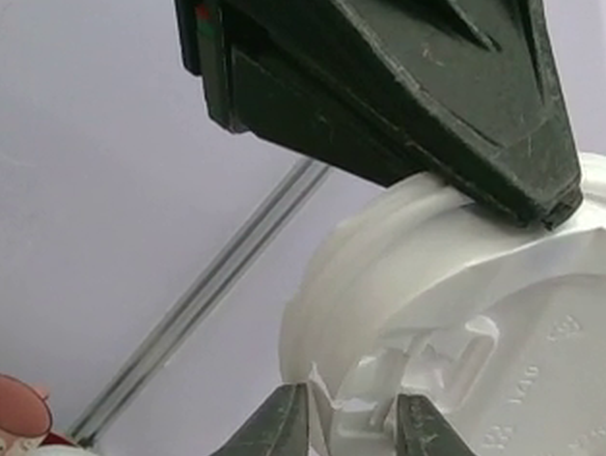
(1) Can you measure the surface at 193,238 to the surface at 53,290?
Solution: 0.171 m.
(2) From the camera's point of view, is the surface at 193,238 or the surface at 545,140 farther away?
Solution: The surface at 193,238.
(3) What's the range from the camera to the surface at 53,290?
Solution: 0.869 m.
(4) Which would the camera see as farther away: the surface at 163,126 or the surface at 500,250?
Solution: The surface at 163,126.
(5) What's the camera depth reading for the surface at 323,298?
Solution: 0.134 m.
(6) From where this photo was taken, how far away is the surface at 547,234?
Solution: 0.123 m.
